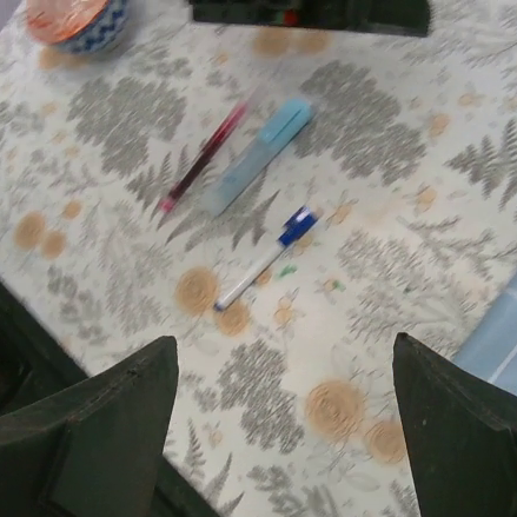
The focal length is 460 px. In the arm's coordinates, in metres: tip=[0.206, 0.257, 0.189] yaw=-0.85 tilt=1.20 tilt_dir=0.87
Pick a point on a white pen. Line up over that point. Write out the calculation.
White pen: at (302, 223)
Spot straight below the gripper: (385, 389)
Error right in the image ≈ -0.053 m
Error up in the image ≈ 0.122 m
Image right, in the arm's axes = (cos(yaw), sin(yaw)) = (cos(-0.85), sin(-0.85)) = (0.660, -0.751)
Image up, in the arm's axes = (-sin(yaw), cos(yaw)) = (0.751, 0.660)
Move = error right × image right + error up × image up = -0.053 × (0.660, -0.751) + 0.122 × (0.751, 0.660) = (0.057, 0.120) m
Goal = tip + move = (0.206, 0.257) + (0.057, 0.120) = (0.263, 0.377) m
Distance to move = √(0.057² + 0.120²) = 0.133 m
Already lined up (within 0.02 m)? 0.133 ≥ 0.02, so no
